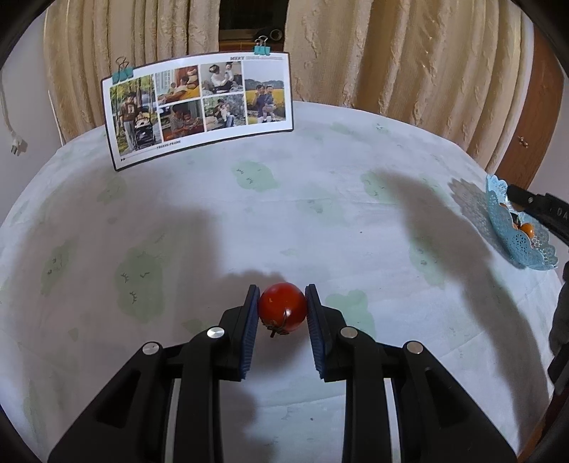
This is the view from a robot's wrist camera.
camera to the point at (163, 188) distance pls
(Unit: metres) ~0.218 m
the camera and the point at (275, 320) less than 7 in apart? yes
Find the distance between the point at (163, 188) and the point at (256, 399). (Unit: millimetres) ~224 mm
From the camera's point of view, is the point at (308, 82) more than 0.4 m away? yes
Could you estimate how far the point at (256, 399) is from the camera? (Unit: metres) ~0.101 m
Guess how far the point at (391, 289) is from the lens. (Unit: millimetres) ~158 mm
